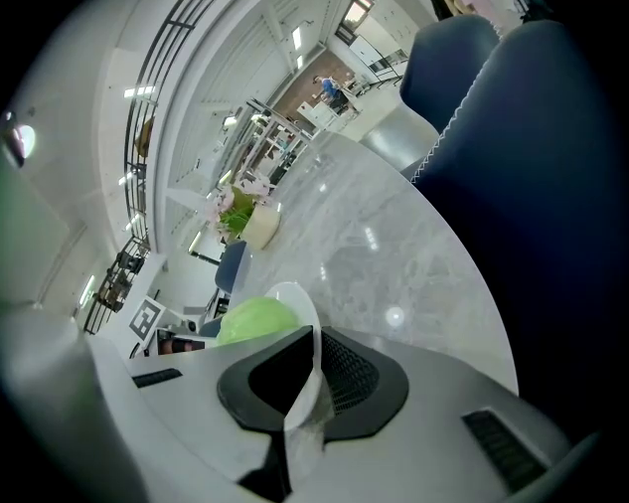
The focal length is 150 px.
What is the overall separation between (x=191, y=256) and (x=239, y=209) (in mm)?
6733

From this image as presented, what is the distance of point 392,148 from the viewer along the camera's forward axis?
4.335 ft

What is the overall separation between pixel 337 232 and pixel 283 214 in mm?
270

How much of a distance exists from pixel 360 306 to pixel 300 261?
127 millimetres

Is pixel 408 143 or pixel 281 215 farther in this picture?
pixel 408 143

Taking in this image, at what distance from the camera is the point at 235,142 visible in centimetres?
224.7

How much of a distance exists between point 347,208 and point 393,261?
103mm

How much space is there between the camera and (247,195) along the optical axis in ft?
1.159

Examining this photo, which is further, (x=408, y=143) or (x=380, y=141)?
(x=380, y=141)

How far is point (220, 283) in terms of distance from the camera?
69.3 cm

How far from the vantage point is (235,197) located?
336 mm

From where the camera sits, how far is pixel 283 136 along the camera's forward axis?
6.934 ft

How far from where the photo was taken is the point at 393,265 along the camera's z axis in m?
0.108

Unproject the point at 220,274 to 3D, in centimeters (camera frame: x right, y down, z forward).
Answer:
(-50.4, 12.2, 72.4)

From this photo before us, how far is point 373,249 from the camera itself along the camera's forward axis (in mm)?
130

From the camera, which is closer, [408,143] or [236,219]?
[236,219]

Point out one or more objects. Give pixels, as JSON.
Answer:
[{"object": "cabbage", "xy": [259, 320]}]

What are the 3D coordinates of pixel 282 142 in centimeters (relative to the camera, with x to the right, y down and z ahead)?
(-51.2, -174.1, 209.1)
